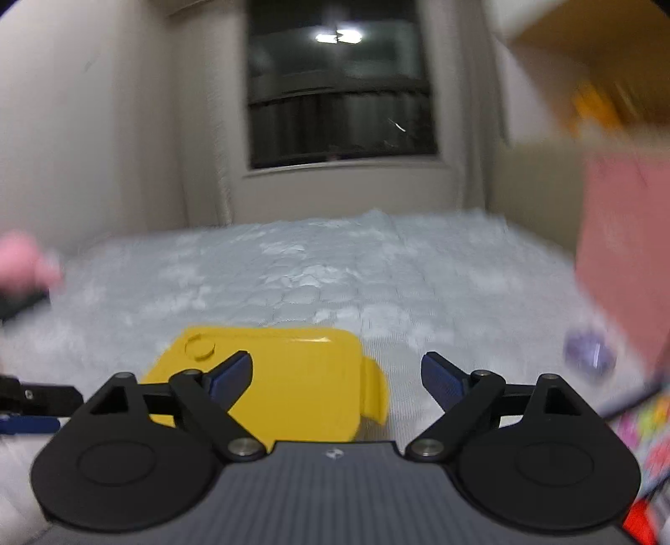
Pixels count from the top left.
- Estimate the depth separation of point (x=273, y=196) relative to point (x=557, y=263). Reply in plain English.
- It's 156.6 cm deeper.
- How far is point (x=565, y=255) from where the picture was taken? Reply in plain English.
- I'd say 60.6 cm.
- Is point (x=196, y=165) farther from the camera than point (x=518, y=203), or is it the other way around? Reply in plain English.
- Point (x=196, y=165), by depth.
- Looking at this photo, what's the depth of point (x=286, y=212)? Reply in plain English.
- Somewhere near 216.5 cm.
